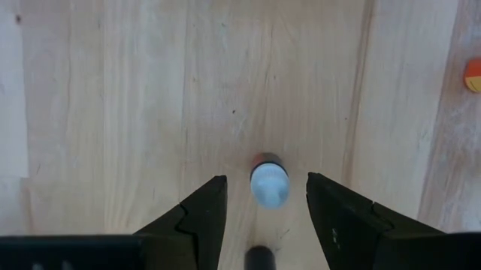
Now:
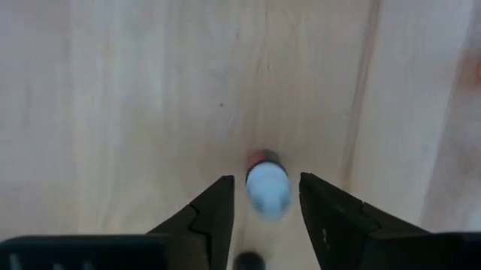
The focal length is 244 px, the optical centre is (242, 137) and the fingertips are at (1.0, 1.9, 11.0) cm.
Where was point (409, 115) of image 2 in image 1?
[403, 119]
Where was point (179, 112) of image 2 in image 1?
[196, 119]
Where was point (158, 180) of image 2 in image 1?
[175, 180]
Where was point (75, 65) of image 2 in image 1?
[105, 77]
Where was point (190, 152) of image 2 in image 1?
[204, 154]
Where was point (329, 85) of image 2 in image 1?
[328, 92]
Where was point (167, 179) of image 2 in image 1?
[183, 179]
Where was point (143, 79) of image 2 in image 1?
[165, 90]
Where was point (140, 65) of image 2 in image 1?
[162, 78]
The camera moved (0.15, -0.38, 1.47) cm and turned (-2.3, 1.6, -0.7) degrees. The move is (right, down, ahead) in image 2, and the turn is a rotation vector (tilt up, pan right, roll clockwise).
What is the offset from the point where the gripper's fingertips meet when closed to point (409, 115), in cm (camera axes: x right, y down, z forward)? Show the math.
Match in image 1: (403, 119)
Lens distortion: small
With the camera's turn undone = (403, 119) rotated by (2.3, -1.6, 0.7) degrees = (394, 111)
Shift in x = 394 − 409 = -15 px
Pixels from centre = 394 − 242 = 152 px
Depth = (focal length × move right − pixels from centre × move ahead) / shift = (244 × 0.15 − 152 × 1.47) / (-15) = (36.6 − 223.44) / (-15) = -186.84 / (-15) = 12.5 cm
Right of the camera = (x − centre x) × depth / focal length = (409 − 242) × 12.5 / 244 = 8.6 cm
Down from the camera = (y − centre y) × depth / focal length = (115 − 137) × 12.5 / 244 = -1.1 cm
Offset = (right, down, depth) − fingertips = (8.6, -1.1, 12.5) − (1.0, 1.9, 11.0) = (7.6, -3.0, 1.5) cm
Between the fingers? no
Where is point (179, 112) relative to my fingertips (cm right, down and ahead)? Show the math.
Match in image 1: (196, 119)
Lens distortion: small
With the camera's turn undone = (196, 119) rotated by (2.3, -1.6, 0.7) degrees = (189, 108)
Shift in x = 189 − 179 = 10 px
Pixels from centre = 189 − 242 = -53 px
Depth = (focal length × move right − pixels from centre × move ahead) / shift = (244 × 0.15 − (-53) × 1.47) / 10 = (36.6 − (-77.91)) / 10 = 114.51 / 10 = 11.5 cm
Right of the camera = (x − centre x) × depth / focal length = (179 − 242) × 11.5 / 244 = -3.0 cm
Down from the camera = (y − centre y) × depth / focal length = (112 − 137) × 11.5 / 244 = -1.2 cm
Offset = (right, down, depth) − fingertips = (-3.0, -1.2, 11.5) − (1.0, 1.9, 11.0) = (-4.0, -3.1, 0.5) cm
Between the fingers? no
